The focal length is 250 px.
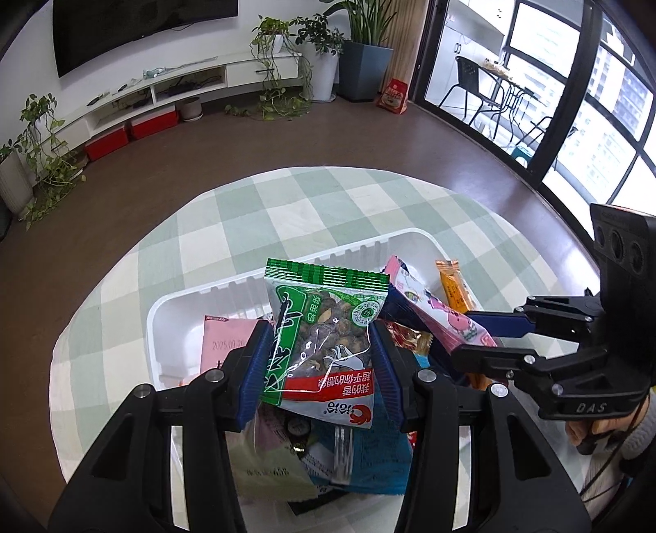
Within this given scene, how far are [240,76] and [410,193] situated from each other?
1.613 metres

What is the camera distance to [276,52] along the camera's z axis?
4.164 feet

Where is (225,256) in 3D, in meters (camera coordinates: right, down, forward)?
(-0.093, -0.007, 0.243)

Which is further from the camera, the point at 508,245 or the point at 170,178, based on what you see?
the point at 170,178

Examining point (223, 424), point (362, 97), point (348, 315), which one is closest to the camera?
point (223, 424)

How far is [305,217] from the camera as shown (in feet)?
0.936

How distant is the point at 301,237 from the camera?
0.266 meters

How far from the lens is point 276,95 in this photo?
1.496 meters

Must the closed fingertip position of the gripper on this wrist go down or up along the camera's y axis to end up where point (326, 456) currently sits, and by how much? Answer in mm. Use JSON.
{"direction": "down", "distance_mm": 72}

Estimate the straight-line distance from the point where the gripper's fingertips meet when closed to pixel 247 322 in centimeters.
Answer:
6.4

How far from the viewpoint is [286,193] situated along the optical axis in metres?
0.307

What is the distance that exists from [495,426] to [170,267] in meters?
0.274

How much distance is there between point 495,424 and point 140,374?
0.238 m

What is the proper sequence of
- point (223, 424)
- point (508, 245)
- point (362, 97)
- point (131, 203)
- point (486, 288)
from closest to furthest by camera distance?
point (223, 424), point (486, 288), point (508, 245), point (131, 203), point (362, 97)

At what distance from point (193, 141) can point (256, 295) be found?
149.2 centimetres

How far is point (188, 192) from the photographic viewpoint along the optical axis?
101.0cm

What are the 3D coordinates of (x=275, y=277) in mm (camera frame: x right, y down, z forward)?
(-21, 7, 121)

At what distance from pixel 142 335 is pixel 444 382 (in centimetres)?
23.2

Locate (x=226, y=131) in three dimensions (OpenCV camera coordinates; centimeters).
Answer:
(-56.9, -81.4, 134.6)

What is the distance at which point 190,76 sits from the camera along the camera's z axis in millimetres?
1266

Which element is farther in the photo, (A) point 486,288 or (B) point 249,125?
(B) point 249,125

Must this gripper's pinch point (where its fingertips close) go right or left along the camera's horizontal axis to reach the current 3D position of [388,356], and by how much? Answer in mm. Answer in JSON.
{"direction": "right", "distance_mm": 28}

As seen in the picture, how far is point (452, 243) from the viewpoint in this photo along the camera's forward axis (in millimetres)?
284

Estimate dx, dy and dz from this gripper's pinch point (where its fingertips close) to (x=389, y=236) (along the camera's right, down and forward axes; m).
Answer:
(0.068, -0.060, 0.103)

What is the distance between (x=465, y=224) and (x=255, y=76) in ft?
5.554

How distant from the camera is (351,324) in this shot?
11.3 cm
